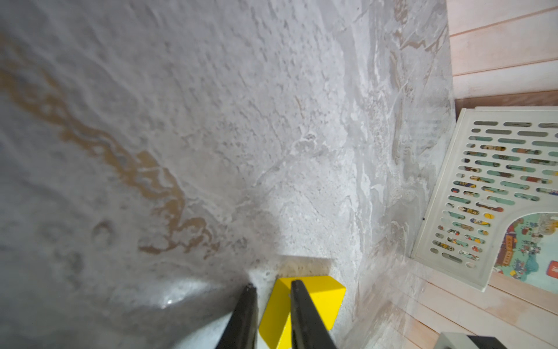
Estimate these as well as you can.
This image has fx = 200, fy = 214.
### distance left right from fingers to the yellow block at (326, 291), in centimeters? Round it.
Right: 3 cm.

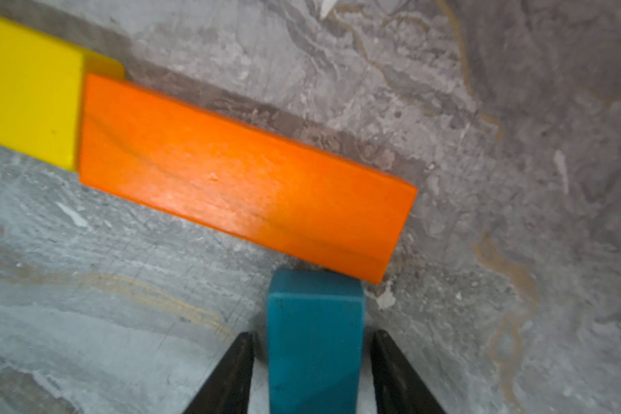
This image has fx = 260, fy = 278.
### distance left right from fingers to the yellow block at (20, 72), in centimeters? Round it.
Left: 7 cm.

